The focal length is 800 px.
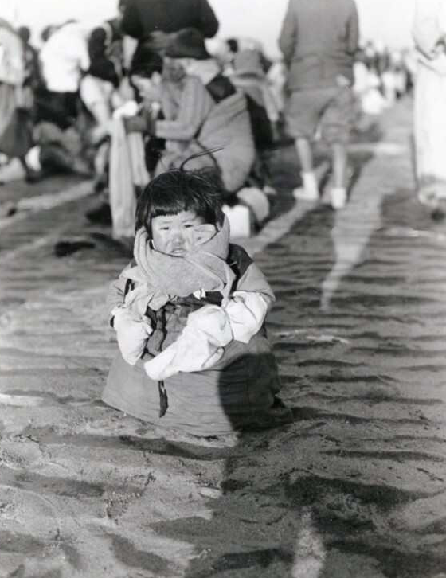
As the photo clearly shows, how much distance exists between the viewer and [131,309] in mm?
3068

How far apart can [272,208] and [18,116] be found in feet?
11.7

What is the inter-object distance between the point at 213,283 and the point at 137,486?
785mm

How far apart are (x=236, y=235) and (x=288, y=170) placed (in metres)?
3.73

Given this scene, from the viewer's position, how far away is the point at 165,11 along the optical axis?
700 centimetres

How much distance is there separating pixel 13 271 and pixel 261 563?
153 inches

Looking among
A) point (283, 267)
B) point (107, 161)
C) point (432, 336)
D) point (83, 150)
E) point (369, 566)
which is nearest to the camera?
point (369, 566)

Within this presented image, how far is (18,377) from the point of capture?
151 inches

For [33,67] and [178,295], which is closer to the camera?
[178,295]

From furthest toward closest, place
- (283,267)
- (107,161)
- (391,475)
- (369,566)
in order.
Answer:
(107,161), (283,267), (391,475), (369,566)

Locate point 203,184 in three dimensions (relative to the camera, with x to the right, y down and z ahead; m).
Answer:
(-0.07, -0.40, 3.07)

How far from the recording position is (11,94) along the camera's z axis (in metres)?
9.06

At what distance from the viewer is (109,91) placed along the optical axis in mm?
10066

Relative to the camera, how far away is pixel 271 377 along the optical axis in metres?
3.22

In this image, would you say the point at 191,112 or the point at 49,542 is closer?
the point at 49,542

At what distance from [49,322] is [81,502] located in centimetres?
205

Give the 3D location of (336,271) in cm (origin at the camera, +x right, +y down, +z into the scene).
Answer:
(78, -12, 547)

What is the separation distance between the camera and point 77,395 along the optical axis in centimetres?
360

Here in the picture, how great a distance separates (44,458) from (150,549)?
2.48 ft

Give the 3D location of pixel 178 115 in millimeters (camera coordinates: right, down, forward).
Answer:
(-363, -1398, 6457)

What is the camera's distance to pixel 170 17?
22.9 feet

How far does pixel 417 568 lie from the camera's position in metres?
2.33

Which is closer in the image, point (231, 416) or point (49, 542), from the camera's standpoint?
point (49, 542)
